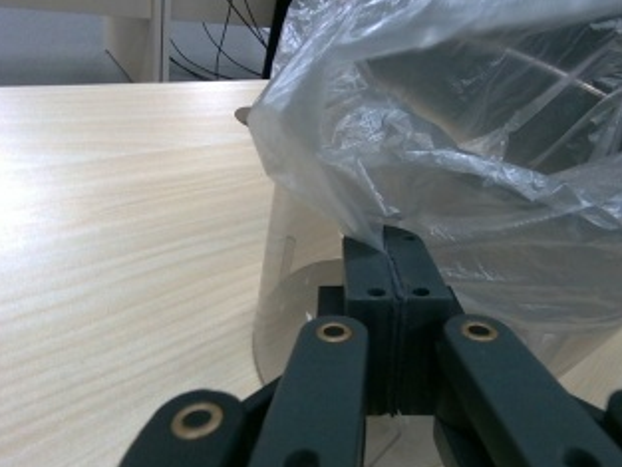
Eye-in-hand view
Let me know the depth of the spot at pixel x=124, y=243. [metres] Approx. 0.268 metres
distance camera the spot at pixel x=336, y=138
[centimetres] Approx. 10.4 centimetres
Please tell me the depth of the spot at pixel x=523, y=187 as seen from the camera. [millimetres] Approx. 102 millimetres
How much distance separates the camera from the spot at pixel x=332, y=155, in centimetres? Approx. 10.2 centimetres
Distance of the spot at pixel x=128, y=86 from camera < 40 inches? Yes
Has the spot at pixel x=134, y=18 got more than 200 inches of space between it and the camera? No
